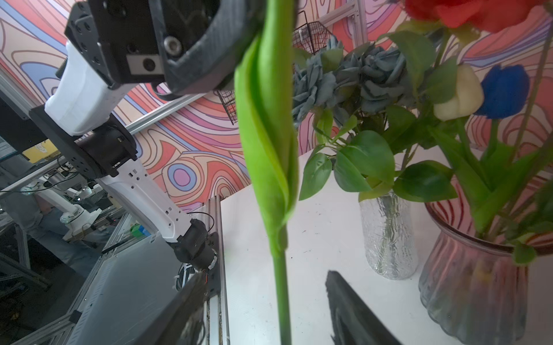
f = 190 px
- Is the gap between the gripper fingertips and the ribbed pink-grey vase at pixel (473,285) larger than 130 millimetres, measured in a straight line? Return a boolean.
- True
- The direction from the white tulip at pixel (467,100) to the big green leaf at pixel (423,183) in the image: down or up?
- Down
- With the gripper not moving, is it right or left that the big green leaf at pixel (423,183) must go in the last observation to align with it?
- Left
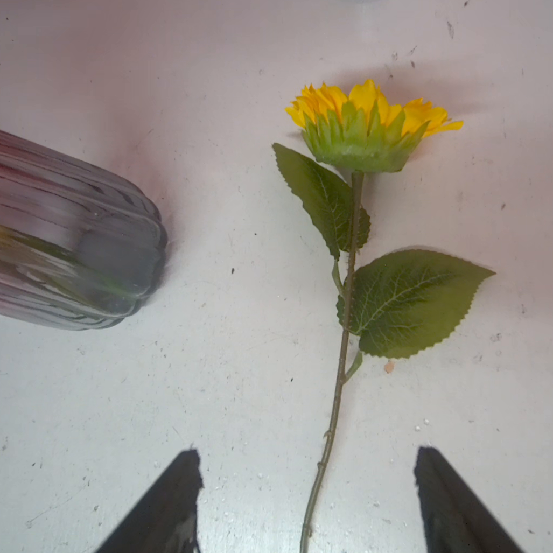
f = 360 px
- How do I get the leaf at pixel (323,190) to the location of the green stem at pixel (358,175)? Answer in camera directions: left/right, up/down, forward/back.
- Right 21 millimetres / up 7 millimetres / back 10 millimetres
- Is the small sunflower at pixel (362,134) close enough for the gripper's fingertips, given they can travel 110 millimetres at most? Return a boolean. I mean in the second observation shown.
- False
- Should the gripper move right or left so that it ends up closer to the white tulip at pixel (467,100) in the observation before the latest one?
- Right
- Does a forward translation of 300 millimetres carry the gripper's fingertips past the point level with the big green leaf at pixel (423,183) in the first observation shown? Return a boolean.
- True
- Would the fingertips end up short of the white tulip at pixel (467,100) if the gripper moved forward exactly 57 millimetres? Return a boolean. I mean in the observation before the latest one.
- True
